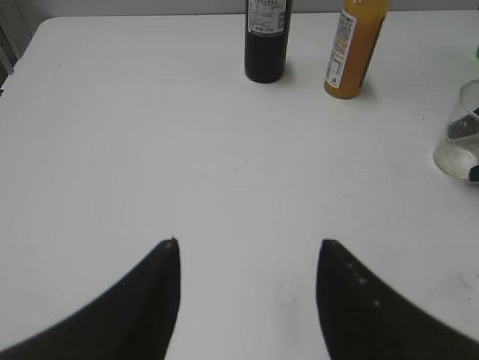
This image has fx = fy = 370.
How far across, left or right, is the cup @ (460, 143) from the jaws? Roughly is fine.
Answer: 22 cm to the right
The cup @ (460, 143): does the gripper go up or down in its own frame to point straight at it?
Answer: Down
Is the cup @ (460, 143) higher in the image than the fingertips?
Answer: Yes
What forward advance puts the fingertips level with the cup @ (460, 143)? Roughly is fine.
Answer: Roughly 27 cm
